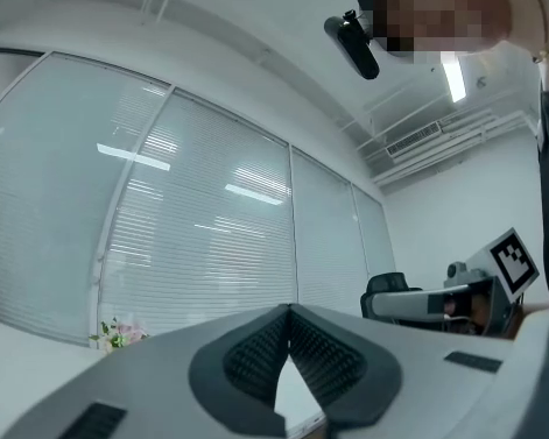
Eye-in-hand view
<question>Depth-wise, which is further back, the spot at <323, 78> or the spot at <374, 171>?
A. the spot at <374, 171> B. the spot at <323, 78></question>
<answer>A.</answer>
<question>In this picture, how far from the camera is the spot at <416, 202>?
A. 11.8 feet B. 7.5 feet</question>
<answer>B.</answer>
<question>What's the as-the-crow-flies distance from the spot at <374, 171> to the spot at <335, 97>?
A. 2.8 feet B. 5.1 feet</question>
<answer>B.</answer>
<question>what is the distance from camera to the spot at <335, 97> minus the distance to the spot at <255, 140>
A. 8.4 feet B. 1.0 feet C. 4.1 feet D. 2.0 feet</question>
<answer>D.</answer>
<question>From where this photo was taken, how far away is the spot at <414, 282>?
A. 6.6 feet B. 11.8 feet</question>
<answer>A.</answer>
